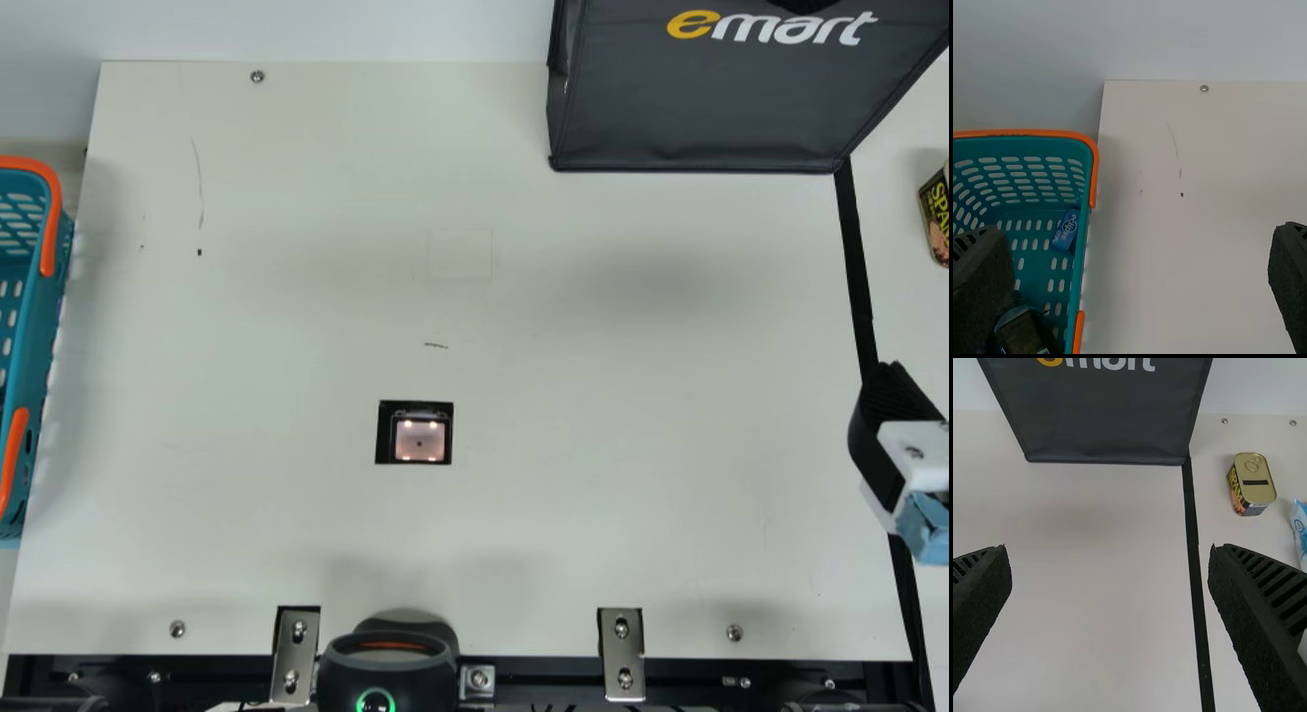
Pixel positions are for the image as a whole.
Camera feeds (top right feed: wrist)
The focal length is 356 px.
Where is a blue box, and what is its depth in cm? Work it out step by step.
Location: (1066, 228)
Edges: (1061, 250), (1070, 208)
Span in the image = sqrt((1070 - 1061)^2 + (250 - 208)^2) = 43 px
True span: about 7.6 cm
Distance from the camera = focal length * true span / span in the image = 356 * 7.6 / 43 = 62.9 cm
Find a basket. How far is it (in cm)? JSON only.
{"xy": [994, 134], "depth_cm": 50.5}
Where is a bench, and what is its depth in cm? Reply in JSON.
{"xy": [1188, 290], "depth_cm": 44.4}
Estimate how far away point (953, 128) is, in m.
0.685
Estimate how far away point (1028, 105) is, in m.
0.659
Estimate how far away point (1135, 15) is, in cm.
50.7
